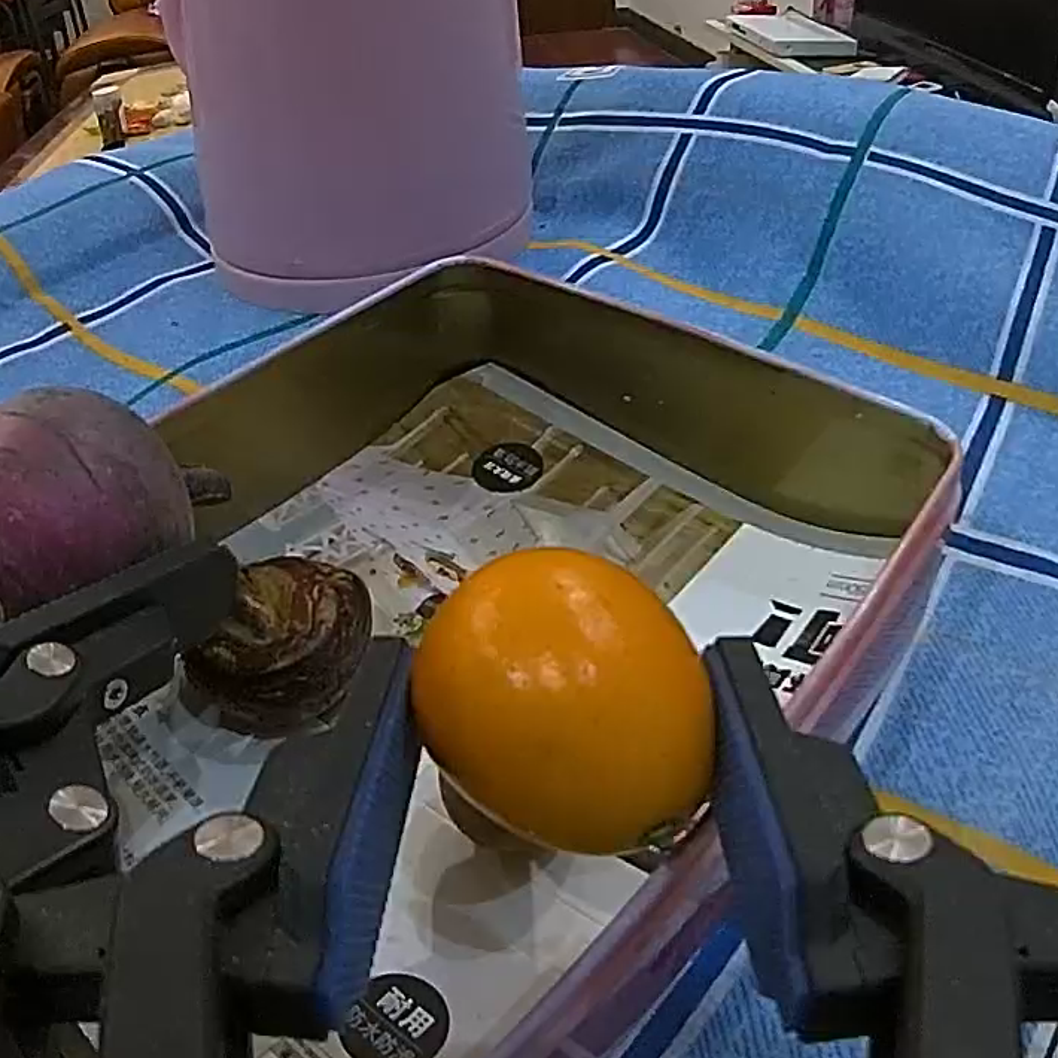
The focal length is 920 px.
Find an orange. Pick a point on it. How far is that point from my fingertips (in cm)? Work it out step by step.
Where the fingertips would meet: pixel (560, 681), depth: about 12.9 cm
Orange: pixel (562, 696), depth: about 9.9 cm
Ahead = object depth - fingertip depth = 9.9 - 12.9 = -3.0 cm
Right of the fingertips: about 0.0 cm
Down from the fingertips: about -0.7 cm
Distance = sqrt(ahead^2 + right^2 + down^2) = sqrt((-3.0)^2 + 0.0^2 + (-0.7)^2) = 3.1 cm
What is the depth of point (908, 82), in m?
1.771
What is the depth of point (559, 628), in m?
0.104
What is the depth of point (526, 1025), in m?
0.092
